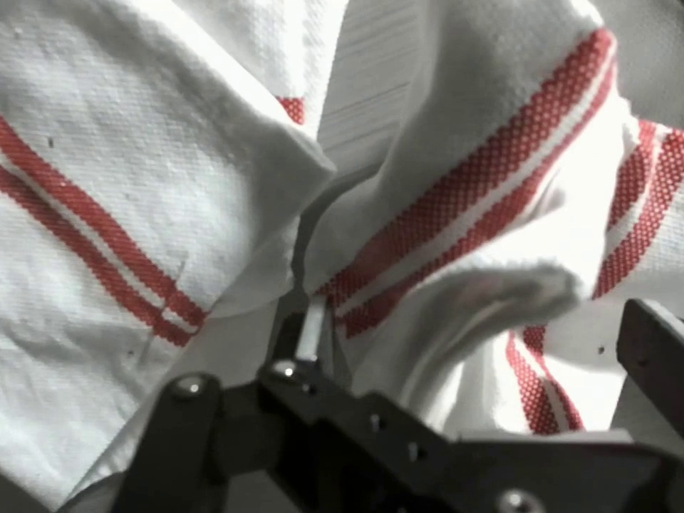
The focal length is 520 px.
Is pixel column 665, row 392 set back farther from the camera than pixel column 34, row 80? Reply YES or NO.
NO.

How far from the camera would you say pixel column 463, row 150 is?
12.5 cm.

How far does the camera sit from pixel column 364, row 289?
16.2 cm.

what depth is pixel column 70, row 457 at
22.8 cm.

Distance of pixel column 450, row 239 from the lens?
13.6 cm.

Estimate, in the real 3D scene, the distance from pixel column 70, row 457 to pixel column 665, row 392.
22.6 cm.

Pixel column 256, row 47: more than 40 cm from the lens or not? Reply YES or NO.
NO.

